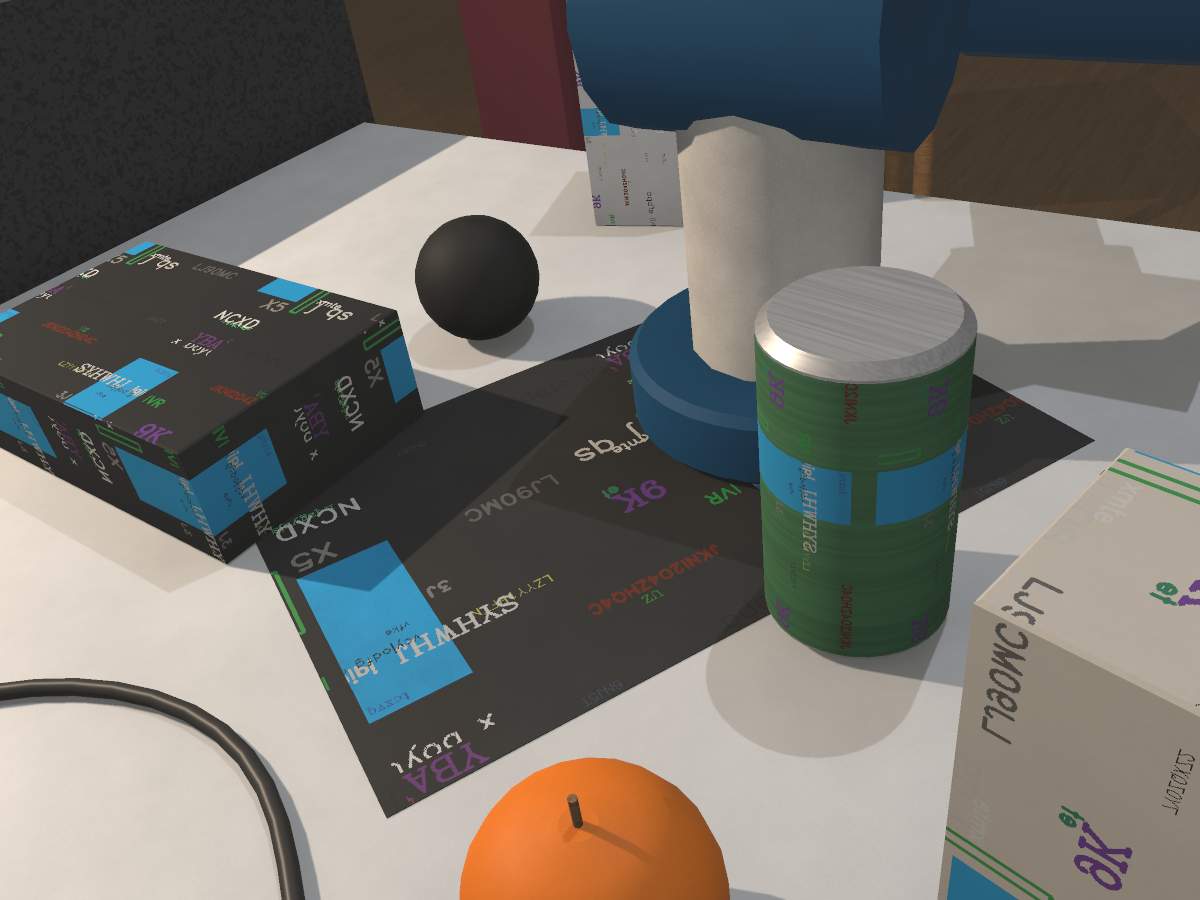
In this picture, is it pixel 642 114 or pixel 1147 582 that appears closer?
pixel 1147 582

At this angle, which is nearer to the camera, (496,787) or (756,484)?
(496,787)

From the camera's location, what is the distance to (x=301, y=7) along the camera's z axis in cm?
83.5

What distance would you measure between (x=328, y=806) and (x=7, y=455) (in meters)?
0.317

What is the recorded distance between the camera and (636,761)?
346 mm

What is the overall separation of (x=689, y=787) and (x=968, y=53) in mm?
357

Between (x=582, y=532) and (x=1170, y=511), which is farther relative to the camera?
(x=582, y=532)

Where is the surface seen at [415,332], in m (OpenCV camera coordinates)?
(-0.105, -0.067, 0.600)

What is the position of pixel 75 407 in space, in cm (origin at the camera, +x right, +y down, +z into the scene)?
(-22.7, -1.8, 45.6)

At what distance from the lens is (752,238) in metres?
0.413

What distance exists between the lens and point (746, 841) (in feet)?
1.042

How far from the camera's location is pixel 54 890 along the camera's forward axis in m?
0.333

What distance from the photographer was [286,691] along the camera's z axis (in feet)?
1.279

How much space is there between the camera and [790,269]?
41.7cm

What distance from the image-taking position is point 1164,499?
0.605 feet

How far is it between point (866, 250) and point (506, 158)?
44.2 centimetres

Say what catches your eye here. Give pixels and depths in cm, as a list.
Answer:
- ball (477, 277): 53.8 cm

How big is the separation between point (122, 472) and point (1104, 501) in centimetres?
40.9
